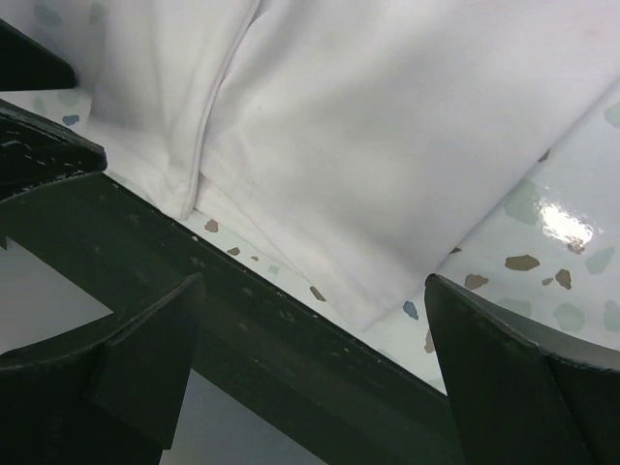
camera-to-white shirt at (387, 136) distance (mm) = 173
camera-to-point (526, 103) distance (mm) = 148
camera-to-point (501, 247) distance (mm) = 174
camera-to-point (148, 70) distance (mm) = 207
camera-to-point (141, 239) distance (mm) = 260
camera-to-point (402, 22) distance (mm) = 153
camera-to-point (228, 274) distance (mm) = 244
point (389, 421) depth estimate (mm) = 240
